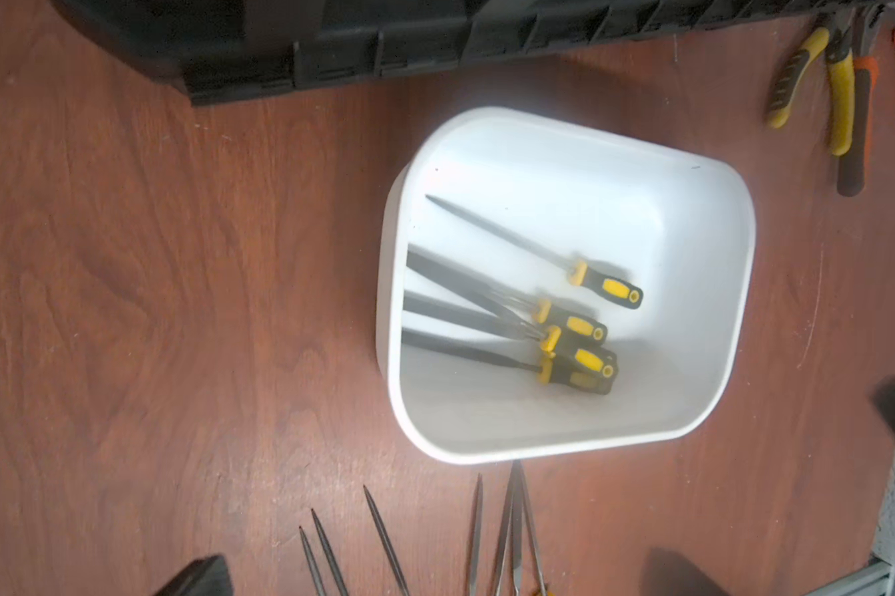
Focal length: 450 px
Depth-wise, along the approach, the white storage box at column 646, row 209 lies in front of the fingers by 27 cm.
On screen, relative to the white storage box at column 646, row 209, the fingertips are lower.
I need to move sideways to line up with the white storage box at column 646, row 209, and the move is 15 cm right.
